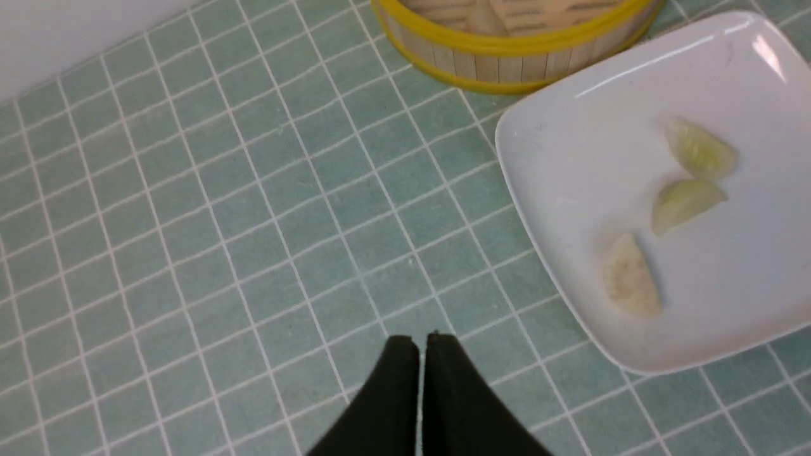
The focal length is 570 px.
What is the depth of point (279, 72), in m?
0.52
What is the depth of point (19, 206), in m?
0.53
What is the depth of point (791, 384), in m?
0.39
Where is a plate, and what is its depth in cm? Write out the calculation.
Pixel: (570, 127)
Endpoints: (628, 50), (748, 348)
Apparent size = sqrt((748 - 628)^2 + (348 - 50)^2) = 321 px
Physical size ≈ 23.6 cm
Depth = focal length * physical size / apparent size = 570 * 23.6 / 321 = 41.9 cm
